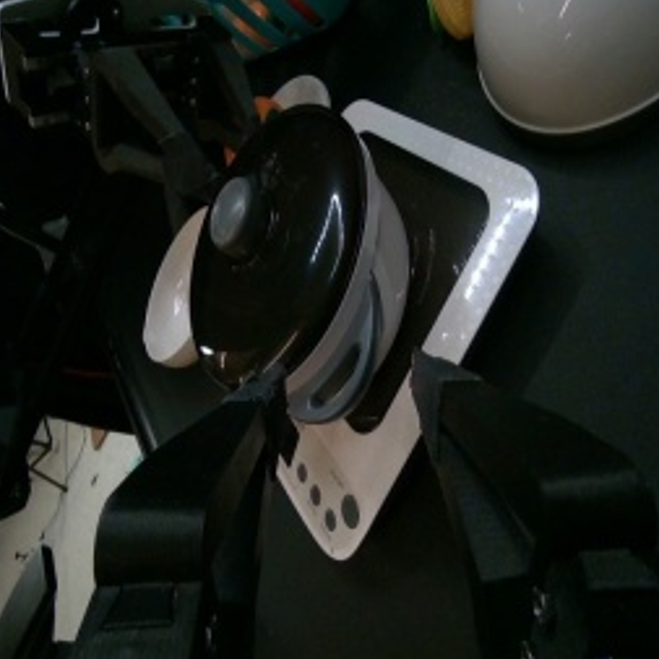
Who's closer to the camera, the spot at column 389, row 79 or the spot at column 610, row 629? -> the spot at column 610, row 629
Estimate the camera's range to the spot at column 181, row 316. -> about 41.6 centimetres
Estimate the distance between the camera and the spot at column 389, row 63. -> about 34.4 centimetres
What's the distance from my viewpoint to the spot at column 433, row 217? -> about 23.1 centimetres
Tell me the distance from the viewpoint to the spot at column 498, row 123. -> about 25.8 centimetres
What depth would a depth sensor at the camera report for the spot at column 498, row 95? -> about 23.6 centimetres
